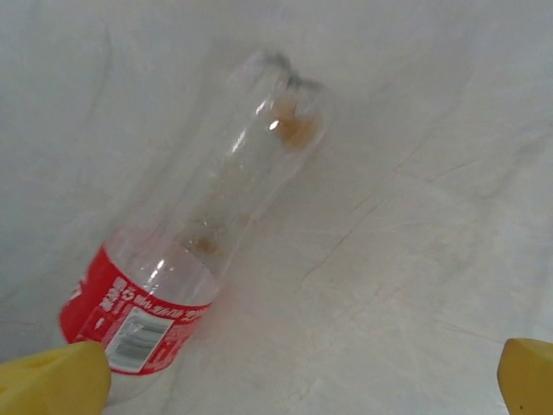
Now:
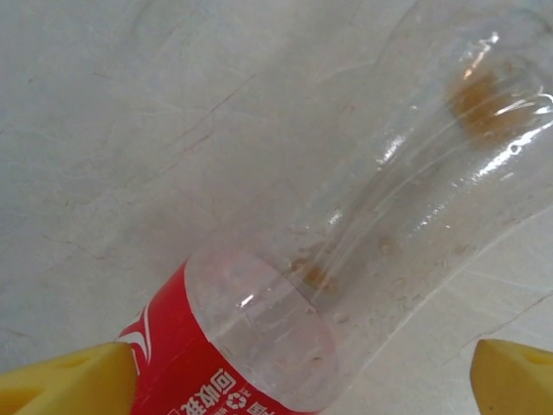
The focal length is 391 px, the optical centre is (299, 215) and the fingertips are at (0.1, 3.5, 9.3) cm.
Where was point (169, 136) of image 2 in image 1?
[116, 172]
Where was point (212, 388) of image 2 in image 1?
[114, 289]
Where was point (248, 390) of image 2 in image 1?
[133, 287]
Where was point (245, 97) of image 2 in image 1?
[162, 140]
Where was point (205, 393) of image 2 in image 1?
[111, 293]
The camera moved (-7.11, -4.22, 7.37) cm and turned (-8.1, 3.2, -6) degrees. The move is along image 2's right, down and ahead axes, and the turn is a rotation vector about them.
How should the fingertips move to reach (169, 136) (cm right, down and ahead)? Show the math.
In image 1: (116, 172)
Lens distortion: small
With the camera's turn undone = (116, 172) rotated by (8.1, -3.2, 6) degrees = (91, 91)
Shift in x = 91 - 169 = -78 px
Pixels from centre = 91 - 299 = -208 px
Depth = (focal length * move right - pixels from centre * move ahead) / shift = (391 * (-7.11) - (-208) * 7.37) / (-78) = (-2780.01 - (-1532.96)) / (-78) = -1247.05 / (-78) = 16.0 cm
Right of the camera = (x - centre x) * depth / focal length = (169 - 299) * 16.0 / 391 = -5.3 cm
Down from the camera = (y - centre y) * depth / focal length = (136 - 215) * 16.0 / 391 = -3.2 cm
From the fingertips = (right, down, depth) - fingertips = (-5.3, -3.2, 16.0) - (0.1, 3.5, 9.3) = (-5.4, -6.7, 6.7) cm
Would closing now pinch that exact spot? no
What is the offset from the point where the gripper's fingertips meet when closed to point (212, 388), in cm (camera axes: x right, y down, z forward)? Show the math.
In image 1: (114, 289)
Lens distortion: small
With the camera's turn undone = (114, 289) rotated by (8.1, -3.2, 6) degrees = (85, 213)
Shift in y = 213 - 388 = -175 px
Pixels from centre = 213 - 215 = -2 px
Depth = (focal length * move down - pixels from centre * move ahead) / shift = (391 * (-4.22) - (-2) * 7.37) / (-175) = (-1650.02 - (-14.74)) / (-175) = -1635.28 / (-175) = 9.3 cm
Right of the camera = (x - centre x) * depth / focal length = (212 - 299) * 9.3 / 391 = -2.1 cm
Down from the camera = (y - centre y) * depth / focal length = (388 - 215) * 9.3 / 391 = 4.1 cm
From the fingertips = (right, down, depth) - fingertips = (-2.1, 4.1, 9.3) - (0.1, 3.5, 9.3) = (-2.2, 0.6, 0.0) cm
Would closing now pinch that exact spot? maybe
